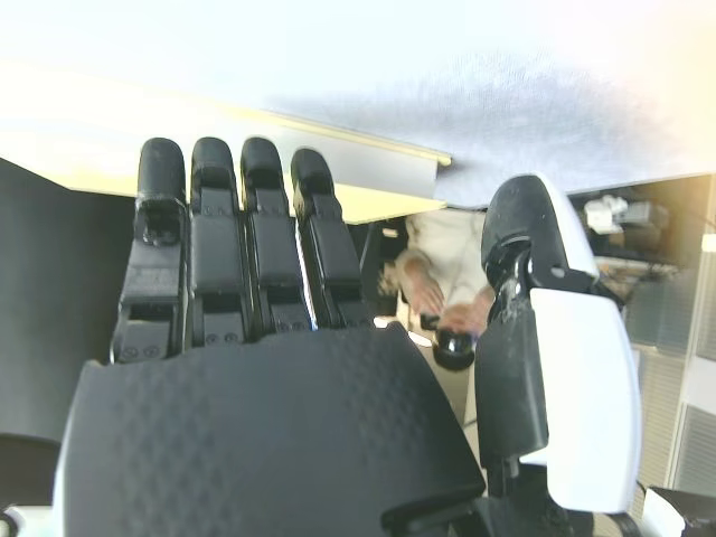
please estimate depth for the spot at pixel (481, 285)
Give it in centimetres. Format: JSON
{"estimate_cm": 126.4}
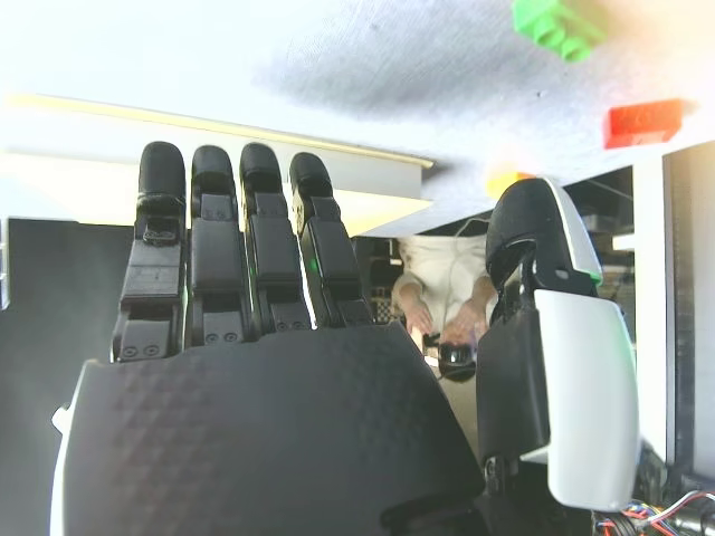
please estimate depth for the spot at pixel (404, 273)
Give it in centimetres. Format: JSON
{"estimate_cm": 148.5}
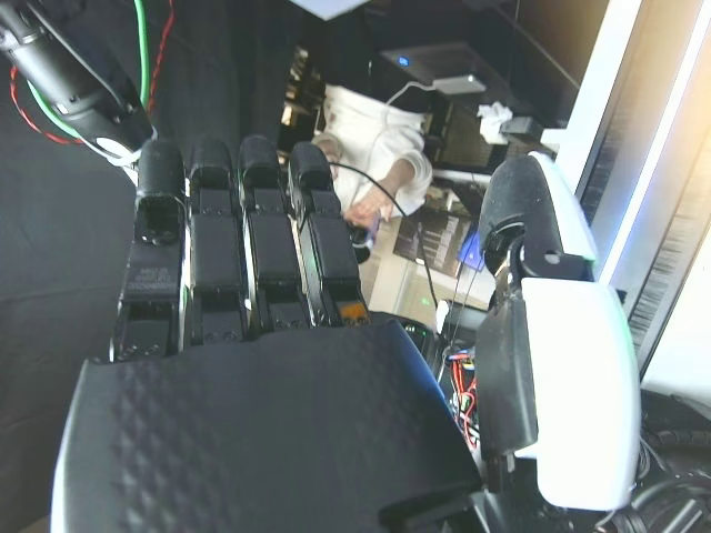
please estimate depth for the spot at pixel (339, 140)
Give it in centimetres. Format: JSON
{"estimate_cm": 129.4}
